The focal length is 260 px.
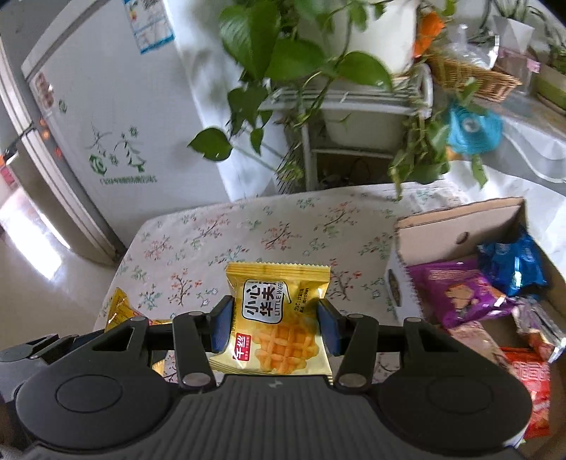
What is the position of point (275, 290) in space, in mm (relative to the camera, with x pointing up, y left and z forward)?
(-31, 4, 134)

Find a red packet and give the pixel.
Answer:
[531,382]

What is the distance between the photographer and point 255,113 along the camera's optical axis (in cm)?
30.4

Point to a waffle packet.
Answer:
(279,319)

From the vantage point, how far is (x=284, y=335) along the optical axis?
12.5 centimetres

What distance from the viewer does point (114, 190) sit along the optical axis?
535 mm

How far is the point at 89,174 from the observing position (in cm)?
52.1

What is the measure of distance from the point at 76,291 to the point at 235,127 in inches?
34.81

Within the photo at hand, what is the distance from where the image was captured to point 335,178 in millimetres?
829

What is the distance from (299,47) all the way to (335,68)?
0.045 metres

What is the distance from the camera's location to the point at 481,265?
0.239 m

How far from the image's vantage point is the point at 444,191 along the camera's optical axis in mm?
379

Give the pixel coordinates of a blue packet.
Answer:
(510, 262)

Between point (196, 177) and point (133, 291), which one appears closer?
point (133, 291)

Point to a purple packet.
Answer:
(460, 294)

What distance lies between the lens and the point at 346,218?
371mm

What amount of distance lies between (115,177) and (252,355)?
21.35 inches

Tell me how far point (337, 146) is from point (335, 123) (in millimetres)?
61

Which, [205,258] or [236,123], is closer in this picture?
[205,258]

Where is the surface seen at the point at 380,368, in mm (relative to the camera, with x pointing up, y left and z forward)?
(-130, -94, 213)

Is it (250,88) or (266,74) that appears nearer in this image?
(266,74)
